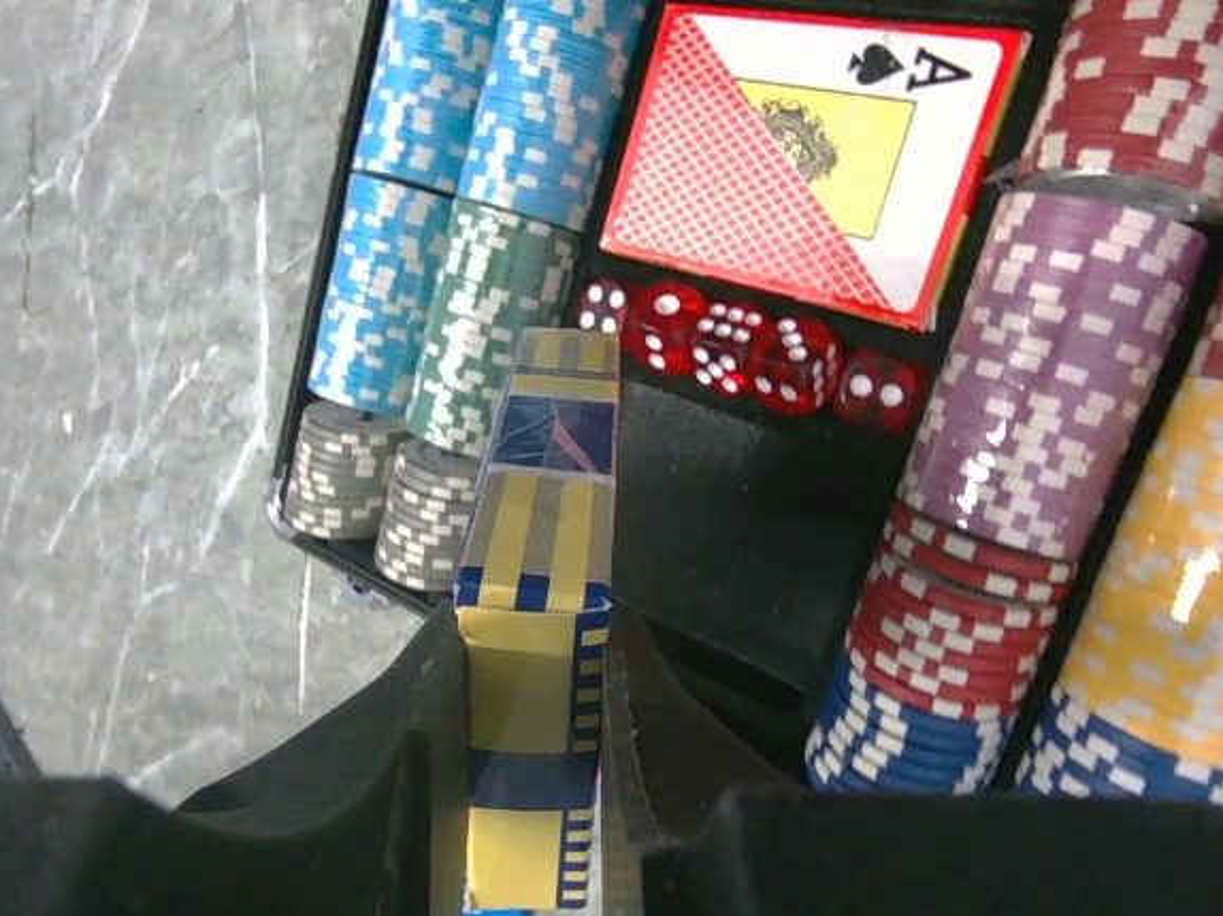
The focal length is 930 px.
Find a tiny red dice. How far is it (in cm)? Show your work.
Location: (795, 367)
Opposite edges: (795, 320), (795, 414)
Size in the image = 414 - 320 = 94 px
Real size: about 2.3 cm
Distance from the camera = focal length * real size / size in the image = 930 * 2.3 / 94 = 22.8 cm
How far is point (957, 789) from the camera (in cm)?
19.8
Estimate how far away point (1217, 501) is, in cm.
16.5
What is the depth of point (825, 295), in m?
0.220
